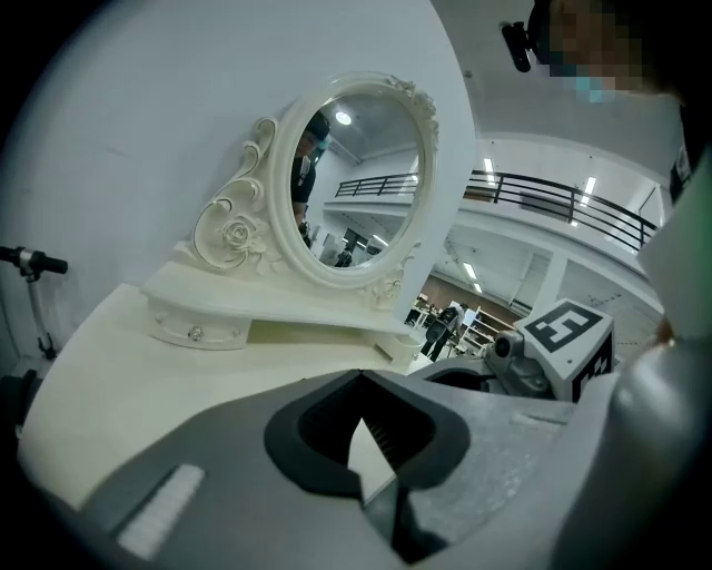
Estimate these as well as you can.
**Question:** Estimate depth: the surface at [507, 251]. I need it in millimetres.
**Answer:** 2415mm

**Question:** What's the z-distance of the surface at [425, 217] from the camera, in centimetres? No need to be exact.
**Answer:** 58cm

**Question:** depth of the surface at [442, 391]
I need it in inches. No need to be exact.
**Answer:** 3in

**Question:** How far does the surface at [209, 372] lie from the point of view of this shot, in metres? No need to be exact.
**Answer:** 0.19m

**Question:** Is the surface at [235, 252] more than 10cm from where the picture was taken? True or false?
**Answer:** true

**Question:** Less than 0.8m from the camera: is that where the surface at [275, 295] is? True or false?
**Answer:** true

